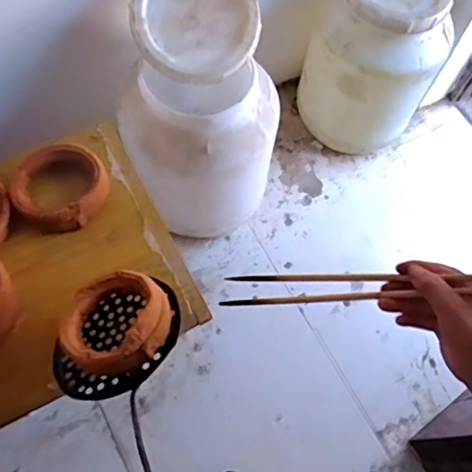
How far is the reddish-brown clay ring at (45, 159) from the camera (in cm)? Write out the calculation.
Opposite edges: (8, 186), (110, 186)
Actual size ≈ 19.9 cm
Size in pixels = 110 - 8 = 102 px
Focal length ≈ 530 px
Depth = focal length * actual size / size in pixels = 530 * 19.9 / 102 = 103.4 cm
